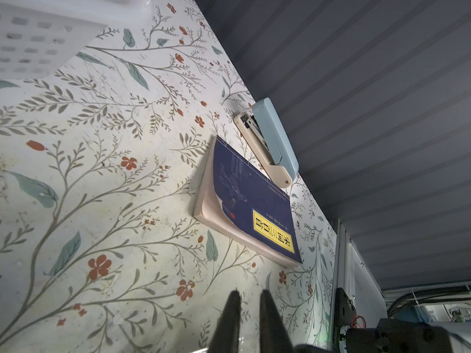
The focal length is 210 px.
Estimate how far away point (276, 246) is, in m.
0.29
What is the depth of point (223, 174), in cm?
27.3
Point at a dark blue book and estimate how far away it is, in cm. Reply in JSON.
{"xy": [242, 205], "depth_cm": 27.3}
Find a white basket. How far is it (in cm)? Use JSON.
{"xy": [13, 42], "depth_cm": 12.0}
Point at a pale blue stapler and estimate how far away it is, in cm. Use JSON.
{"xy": [260, 127], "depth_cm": 35.5}
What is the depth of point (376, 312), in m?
0.55
